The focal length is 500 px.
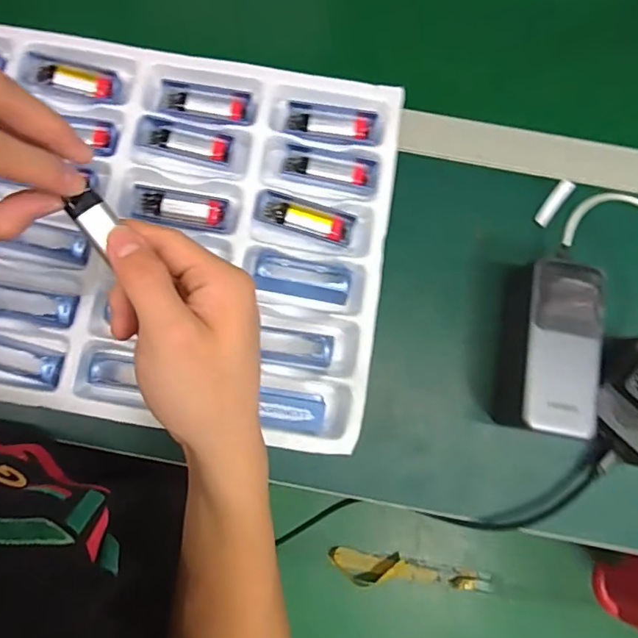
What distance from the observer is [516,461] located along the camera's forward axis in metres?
0.42

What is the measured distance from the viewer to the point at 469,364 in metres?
0.44

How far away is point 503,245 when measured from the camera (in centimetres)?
45.2

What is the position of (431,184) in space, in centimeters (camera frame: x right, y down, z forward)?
(9.8, -12.1, 45.3)

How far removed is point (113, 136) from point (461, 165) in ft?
1.00

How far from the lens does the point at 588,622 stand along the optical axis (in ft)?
6.97

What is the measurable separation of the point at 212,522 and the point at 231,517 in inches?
0.55

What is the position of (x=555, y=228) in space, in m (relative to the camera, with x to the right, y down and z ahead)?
(0.202, -0.080, 0.453)

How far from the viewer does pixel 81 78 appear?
41.0 cm

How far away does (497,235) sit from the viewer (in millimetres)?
452

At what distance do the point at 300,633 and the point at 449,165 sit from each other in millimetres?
1036

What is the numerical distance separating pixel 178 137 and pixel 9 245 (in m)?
0.17

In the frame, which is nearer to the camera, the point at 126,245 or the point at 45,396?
the point at 126,245

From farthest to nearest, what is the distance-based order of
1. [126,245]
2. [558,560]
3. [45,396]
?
[558,560] → [45,396] → [126,245]

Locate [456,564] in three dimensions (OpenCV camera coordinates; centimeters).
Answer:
(28.5, 51.7, 113.8)

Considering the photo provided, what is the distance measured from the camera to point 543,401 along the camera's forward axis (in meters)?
0.39

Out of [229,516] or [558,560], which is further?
[558,560]

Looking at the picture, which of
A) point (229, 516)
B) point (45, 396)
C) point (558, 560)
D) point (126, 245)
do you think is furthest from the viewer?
point (558, 560)

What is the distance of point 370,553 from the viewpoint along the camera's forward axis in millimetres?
1123

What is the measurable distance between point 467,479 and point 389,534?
31.36 inches

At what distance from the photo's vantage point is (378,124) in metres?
0.43

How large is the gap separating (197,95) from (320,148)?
0.12 metres

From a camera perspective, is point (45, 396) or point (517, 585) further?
point (517, 585)
